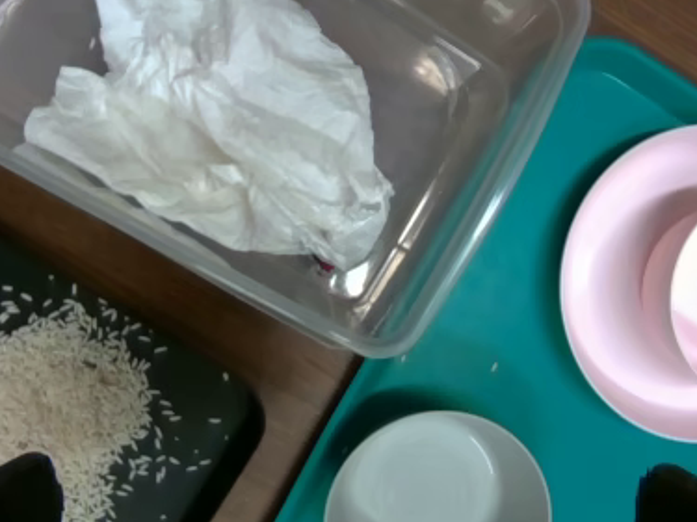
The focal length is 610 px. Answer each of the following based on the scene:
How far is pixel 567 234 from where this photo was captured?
1.137 ft

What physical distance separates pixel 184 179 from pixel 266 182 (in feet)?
0.144

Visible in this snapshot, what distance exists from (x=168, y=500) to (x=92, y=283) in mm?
131

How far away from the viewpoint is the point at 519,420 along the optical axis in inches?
14.22

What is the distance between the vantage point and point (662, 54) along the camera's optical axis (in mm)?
372

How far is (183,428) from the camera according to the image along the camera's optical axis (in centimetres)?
34.1

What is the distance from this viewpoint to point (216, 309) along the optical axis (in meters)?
0.345

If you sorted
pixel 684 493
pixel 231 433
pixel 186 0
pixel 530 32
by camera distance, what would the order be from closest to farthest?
pixel 684 493 < pixel 530 32 < pixel 186 0 < pixel 231 433

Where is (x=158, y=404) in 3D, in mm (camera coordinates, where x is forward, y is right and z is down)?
(339, -107, 81)

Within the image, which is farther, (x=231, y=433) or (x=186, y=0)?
(x=231, y=433)

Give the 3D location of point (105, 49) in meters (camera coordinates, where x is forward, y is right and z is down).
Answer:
(0.319, -0.128, -0.111)

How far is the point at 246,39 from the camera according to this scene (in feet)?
0.954

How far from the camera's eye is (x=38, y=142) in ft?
0.950

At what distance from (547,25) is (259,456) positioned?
27.1cm

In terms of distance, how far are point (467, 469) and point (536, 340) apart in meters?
0.087

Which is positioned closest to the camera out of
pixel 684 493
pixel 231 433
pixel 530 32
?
pixel 684 493

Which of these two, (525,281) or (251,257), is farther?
(525,281)

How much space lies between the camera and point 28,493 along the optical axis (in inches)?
3.38

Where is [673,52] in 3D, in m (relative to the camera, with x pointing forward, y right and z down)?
(0.372, 0.201, -0.129)

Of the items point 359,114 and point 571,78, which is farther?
point 571,78

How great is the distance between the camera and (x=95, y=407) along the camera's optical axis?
0.334 meters

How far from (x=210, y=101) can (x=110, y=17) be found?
82 mm

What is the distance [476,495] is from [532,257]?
146 mm
